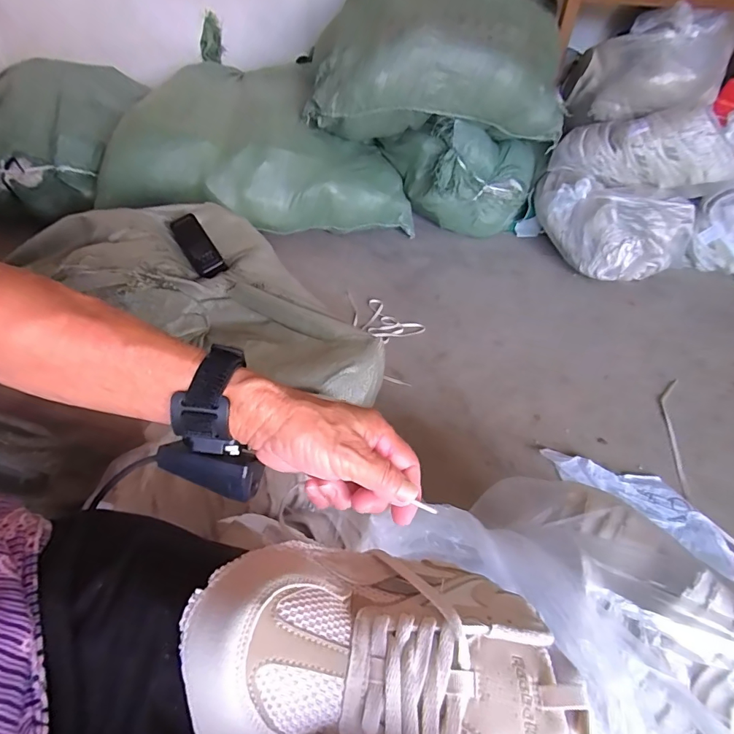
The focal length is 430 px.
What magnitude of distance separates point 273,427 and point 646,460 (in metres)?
0.816

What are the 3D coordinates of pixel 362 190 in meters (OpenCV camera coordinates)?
(-0.012, -0.527, 1.296)

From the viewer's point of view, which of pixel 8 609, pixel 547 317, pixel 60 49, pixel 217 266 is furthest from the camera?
pixel 60 49

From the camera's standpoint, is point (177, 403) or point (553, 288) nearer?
point (177, 403)

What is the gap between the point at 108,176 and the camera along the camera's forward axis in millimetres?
1235

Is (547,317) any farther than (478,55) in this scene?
No

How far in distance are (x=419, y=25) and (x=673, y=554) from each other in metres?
1.366

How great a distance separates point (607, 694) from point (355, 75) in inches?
56.49

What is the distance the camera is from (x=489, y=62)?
1209 millimetres

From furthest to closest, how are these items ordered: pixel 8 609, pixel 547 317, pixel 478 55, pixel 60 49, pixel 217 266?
pixel 60 49, pixel 478 55, pixel 547 317, pixel 217 266, pixel 8 609

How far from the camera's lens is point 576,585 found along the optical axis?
16.44 inches

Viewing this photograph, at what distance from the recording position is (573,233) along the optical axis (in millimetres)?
1272

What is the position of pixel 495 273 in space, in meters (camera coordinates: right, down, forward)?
(0.373, -0.271, 1.264)

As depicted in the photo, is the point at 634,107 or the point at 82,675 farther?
the point at 634,107

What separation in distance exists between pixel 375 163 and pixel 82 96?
0.968 m

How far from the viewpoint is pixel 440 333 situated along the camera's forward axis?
1.058m

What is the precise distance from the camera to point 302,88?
56.92 inches

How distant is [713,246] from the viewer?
4.177 feet

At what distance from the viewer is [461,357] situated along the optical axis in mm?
992

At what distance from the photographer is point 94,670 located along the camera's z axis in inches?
8.48

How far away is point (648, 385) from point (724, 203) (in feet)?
2.371

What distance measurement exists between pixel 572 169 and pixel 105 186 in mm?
1389

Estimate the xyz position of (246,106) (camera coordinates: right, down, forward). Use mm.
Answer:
(-400, -863, 1438)
